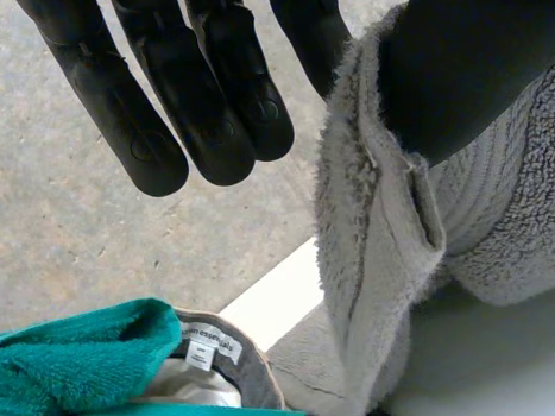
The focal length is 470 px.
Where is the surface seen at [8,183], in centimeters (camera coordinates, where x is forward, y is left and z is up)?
(51.3, 29.8, 2.7)

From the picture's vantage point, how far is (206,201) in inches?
22.65

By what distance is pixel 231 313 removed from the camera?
0.580m

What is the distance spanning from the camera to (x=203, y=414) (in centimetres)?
25.4

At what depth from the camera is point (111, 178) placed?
0.542 metres

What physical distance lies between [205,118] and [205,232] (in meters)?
0.462

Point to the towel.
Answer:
(373, 244)

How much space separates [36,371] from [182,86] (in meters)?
0.179

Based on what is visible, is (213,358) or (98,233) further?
(98,233)

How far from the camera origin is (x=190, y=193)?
569mm

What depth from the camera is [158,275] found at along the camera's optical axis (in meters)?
0.573

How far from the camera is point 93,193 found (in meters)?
0.538

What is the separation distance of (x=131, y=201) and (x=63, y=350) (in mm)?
331

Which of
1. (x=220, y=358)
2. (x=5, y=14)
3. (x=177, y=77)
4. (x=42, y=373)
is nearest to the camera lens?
(x=177, y=77)

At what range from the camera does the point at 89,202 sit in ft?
1.767

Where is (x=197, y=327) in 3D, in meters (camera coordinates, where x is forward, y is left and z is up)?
(0.340, 0.057, -0.086)

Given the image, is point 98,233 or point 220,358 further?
point 98,233

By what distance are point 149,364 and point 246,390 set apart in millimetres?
96
